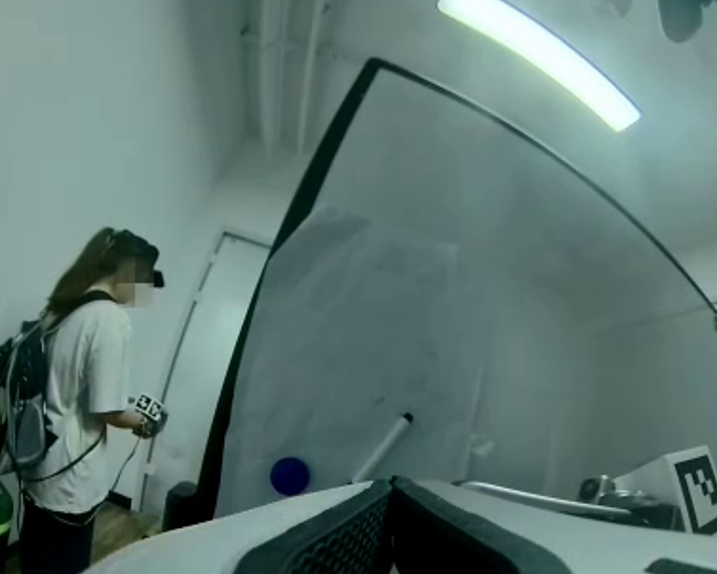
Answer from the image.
What is the distance between the camera and the surface at (542,474)? Measure in meters. No need to be exact. Answer: 0.23
Depth comparison between the surface at (151,183) and the surface at (546,400): which is farther? Answer: surface at (151,183)
So how much further back is the surface at (217,373) than the surface at (373,82), then? Measure in meters. No need to be exact. Answer: 1.66
How far is the surface at (373,495) from me, looking through this camera? Measure in meters. No need to be exact. Answer: 0.08
depth from camera for the surface at (466,215)
Measure in meters. No need to be exact. Answer: 0.32
I'd like to know the distance between the surface at (466,215) and the surface at (542,474). Measure in meters. No need to be exact. Answer: 0.30
Kindly provide the distance between the surface at (373,82) and the surface at (373,495). Measure in meters. No need to be exact. Answer: 0.47
